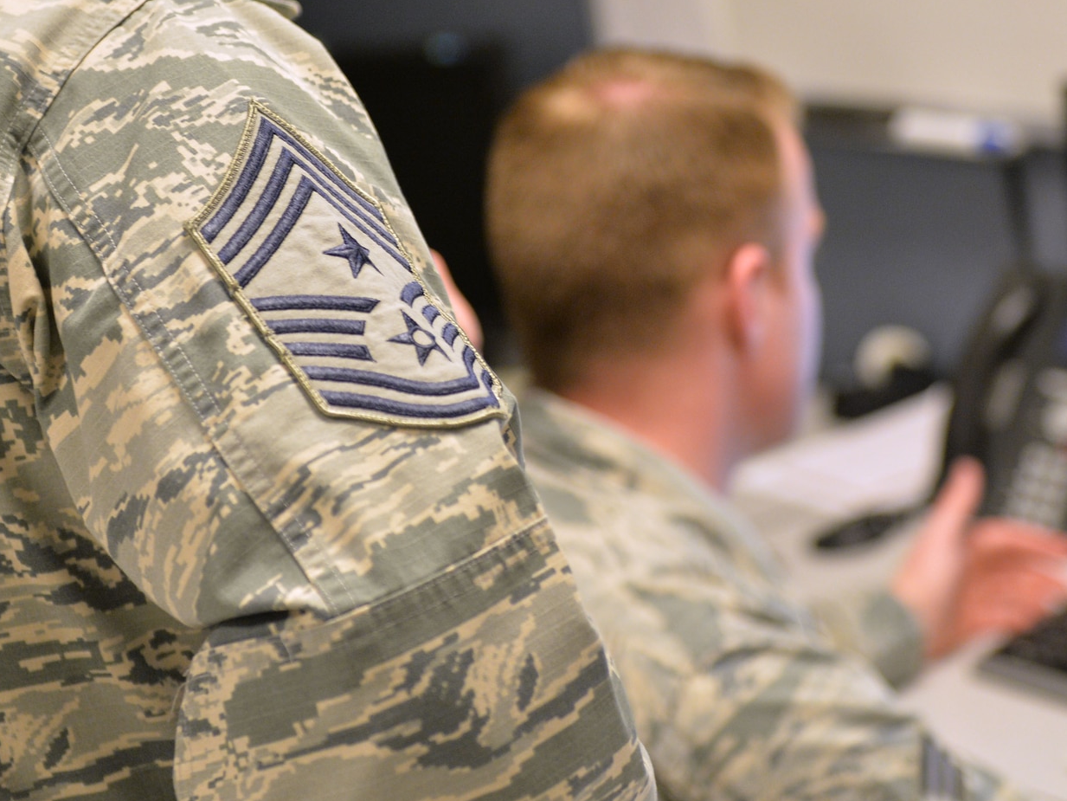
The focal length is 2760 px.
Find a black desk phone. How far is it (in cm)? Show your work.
Location: (1034, 404)
Opposite edges: (1020, 269), (1048, 526)
Size in the image = sqrt((1048 - 1020)^2 + (526 - 269)^2) = 259 px
True size ≈ 17.7 cm
Distance from the camera = focal length * true size / size in the image = 2760 * 17.7 / 259 = 188.6 cm
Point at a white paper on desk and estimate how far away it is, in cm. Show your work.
Location: (856, 461)
Opposite edges: (735, 496), (942, 436)
Size in the image = sqrt((942 - 735)^2 + (496 - 436)^2) = 216 px
True size ≈ 16.1 cm
Distance from the camera = focal length * true size / size in the image = 2760 * 16.1 / 216 = 205.7 cm
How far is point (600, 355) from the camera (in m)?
1.542
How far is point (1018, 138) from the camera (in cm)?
203.8
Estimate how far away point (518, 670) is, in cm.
101.1
